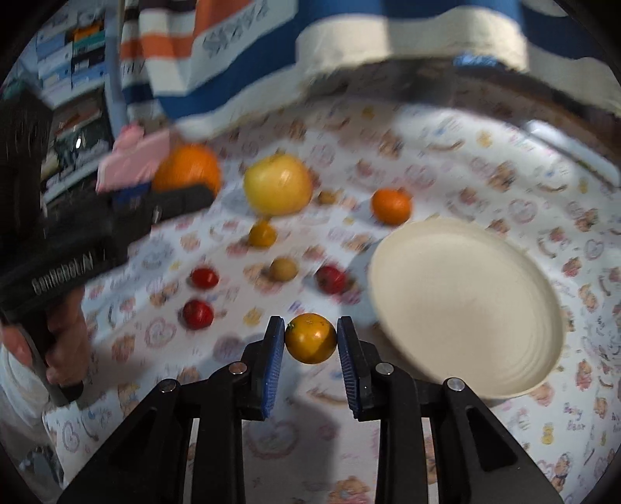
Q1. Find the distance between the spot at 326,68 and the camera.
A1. About 14.5 cm.

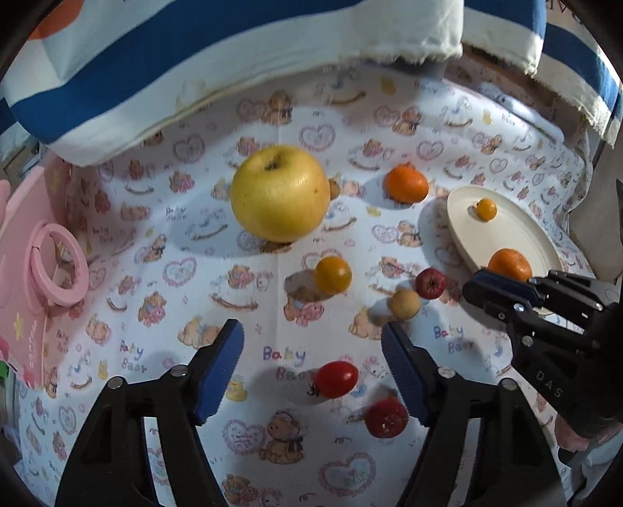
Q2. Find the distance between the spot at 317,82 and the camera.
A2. About 17.0 cm.

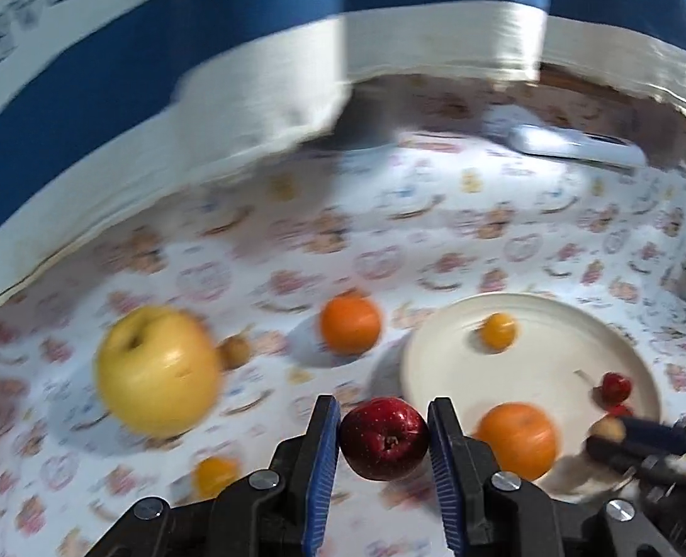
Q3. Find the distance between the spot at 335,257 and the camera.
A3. About 28.0 cm.

